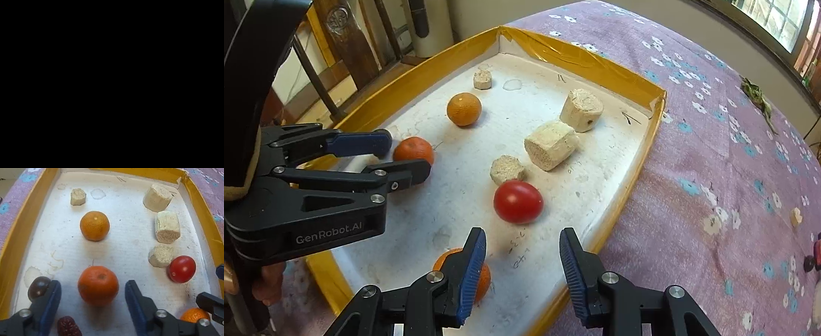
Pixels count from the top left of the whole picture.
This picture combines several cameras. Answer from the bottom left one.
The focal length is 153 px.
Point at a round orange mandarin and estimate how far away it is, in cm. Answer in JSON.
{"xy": [98, 285], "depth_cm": 11.7}
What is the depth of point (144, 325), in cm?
7.0
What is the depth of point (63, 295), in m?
0.137
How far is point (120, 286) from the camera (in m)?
0.146
